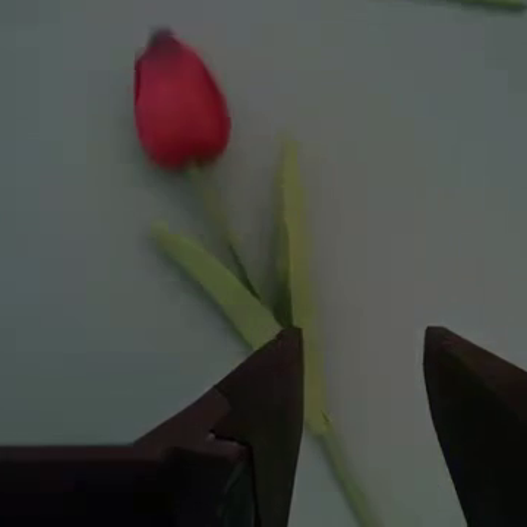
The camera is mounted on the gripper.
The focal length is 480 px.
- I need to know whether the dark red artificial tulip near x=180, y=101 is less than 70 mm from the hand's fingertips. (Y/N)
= N
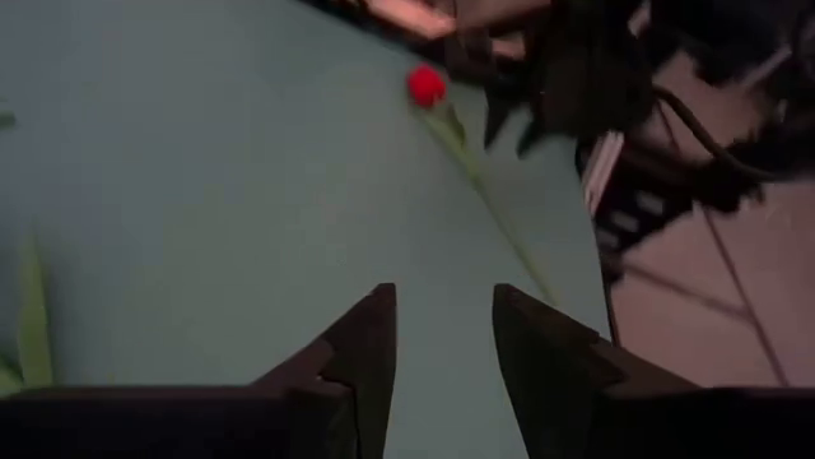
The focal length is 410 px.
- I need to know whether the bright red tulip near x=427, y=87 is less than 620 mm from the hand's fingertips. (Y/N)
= Y
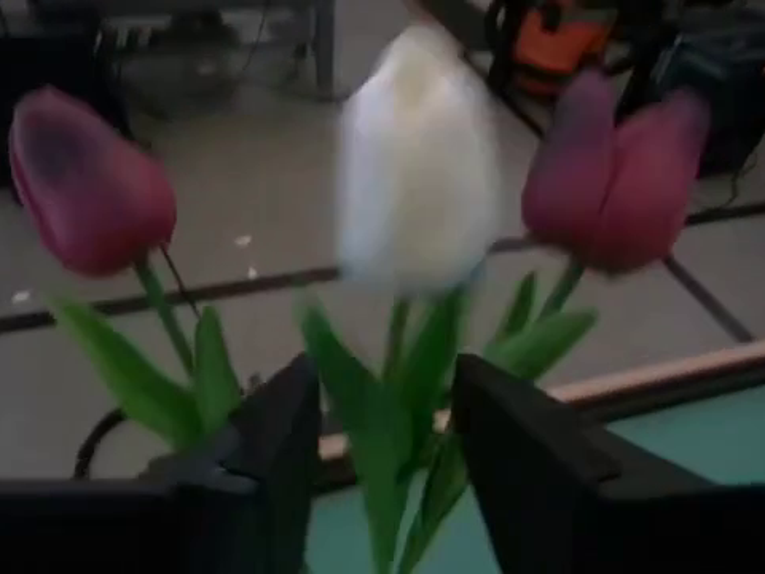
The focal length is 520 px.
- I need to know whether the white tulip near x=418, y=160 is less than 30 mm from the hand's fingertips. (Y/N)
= N
